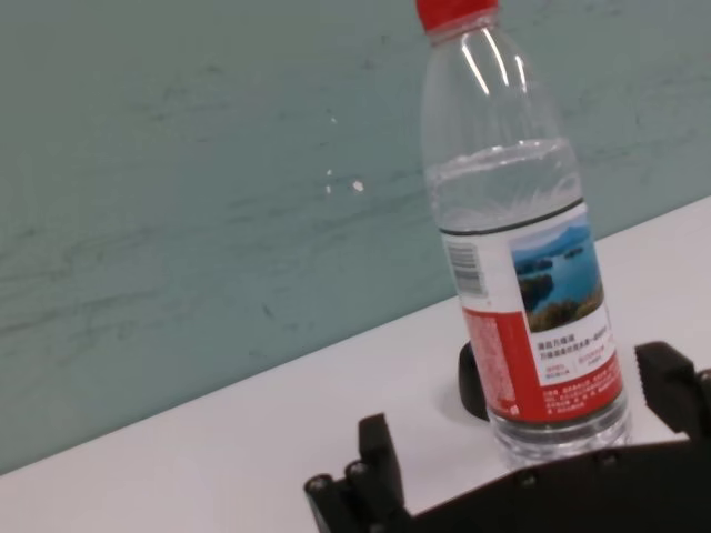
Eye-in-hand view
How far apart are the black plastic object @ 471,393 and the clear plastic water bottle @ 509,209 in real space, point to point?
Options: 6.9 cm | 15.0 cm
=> 15.0 cm
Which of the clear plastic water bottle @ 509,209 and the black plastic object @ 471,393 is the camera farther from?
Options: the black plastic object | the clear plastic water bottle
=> the black plastic object
